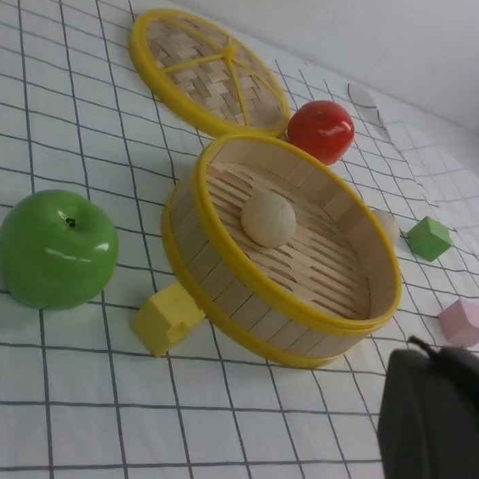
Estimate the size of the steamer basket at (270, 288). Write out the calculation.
Real span ~ 19.2 cm
Edges: (192, 174), (367, 333)
Span in pixels = sqrt((367 - 192)**2 + (333 - 174)**2) = 236 px
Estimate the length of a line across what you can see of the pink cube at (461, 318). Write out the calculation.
Real span ~ 5.2 cm
Edges: (453, 302), (474, 344)
Span in pixels = sqrt((474 - 453)**2 + (344 - 302)**2) = 47 px
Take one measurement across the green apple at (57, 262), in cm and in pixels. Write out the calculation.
Real span ~ 8.0 cm
Edges: (57, 190), (57, 309)
Span in pixels = 309 - 190 = 119 px
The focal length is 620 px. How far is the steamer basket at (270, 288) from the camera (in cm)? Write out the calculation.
Depth = focal length * real span / span in pixels = 620 * 19.2 / 236 = 50.4 cm
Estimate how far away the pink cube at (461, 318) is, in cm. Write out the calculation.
Depth = focal length * real span / span in pixels = 620 * 5.2 / 47 = 68.6 cm
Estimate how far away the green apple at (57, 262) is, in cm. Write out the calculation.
Depth = focal length * real span / span in pixels = 620 * 8.0 / 119 = 41.7 cm
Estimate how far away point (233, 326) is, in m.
0.491
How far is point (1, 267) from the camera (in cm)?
41.1
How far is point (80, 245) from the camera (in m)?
0.393
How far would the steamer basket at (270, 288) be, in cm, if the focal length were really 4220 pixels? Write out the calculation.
Depth = focal length * real span / span in pixels = 4220 * 19.2 / 236 = 343.3 cm
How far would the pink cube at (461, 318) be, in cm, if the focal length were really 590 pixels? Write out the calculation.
Depth = focal length * real span / span in pixels = 590 * 5.2 / 47 = 65.3 cm
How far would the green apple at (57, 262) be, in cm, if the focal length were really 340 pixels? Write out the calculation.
Depth = focal length * real span / span in pixels = 340 * 8.0 / 119 = 22.9 cm
